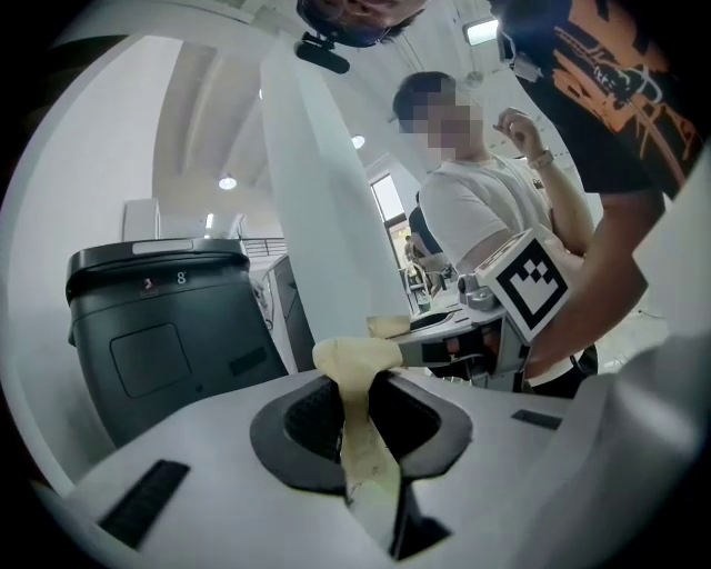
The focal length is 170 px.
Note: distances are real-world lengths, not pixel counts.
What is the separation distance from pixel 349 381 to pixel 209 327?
0.430 meters

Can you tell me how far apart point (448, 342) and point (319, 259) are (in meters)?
0.362

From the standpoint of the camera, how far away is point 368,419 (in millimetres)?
89

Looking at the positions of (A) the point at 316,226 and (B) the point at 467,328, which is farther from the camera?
(A) the point at 316,226

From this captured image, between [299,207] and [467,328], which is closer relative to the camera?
[467,328]

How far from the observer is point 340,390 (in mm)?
85

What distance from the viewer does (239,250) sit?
0.407 metres

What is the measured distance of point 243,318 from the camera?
1.356 ft

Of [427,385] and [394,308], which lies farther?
[394,308]

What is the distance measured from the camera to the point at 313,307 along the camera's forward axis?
1.565 ft

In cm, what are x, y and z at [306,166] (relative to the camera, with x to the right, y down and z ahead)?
(-14.1, -32.8, 39.9)

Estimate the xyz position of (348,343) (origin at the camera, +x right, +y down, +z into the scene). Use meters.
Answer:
(-0.005, 0.034, 0.091)

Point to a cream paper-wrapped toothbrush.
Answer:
(364, 438)

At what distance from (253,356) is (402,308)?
449 millimetres

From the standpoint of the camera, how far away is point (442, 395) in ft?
0.203

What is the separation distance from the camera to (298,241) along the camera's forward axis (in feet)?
1.530

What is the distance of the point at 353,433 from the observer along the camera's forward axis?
0.294 feet

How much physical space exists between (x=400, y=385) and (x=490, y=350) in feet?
0.332
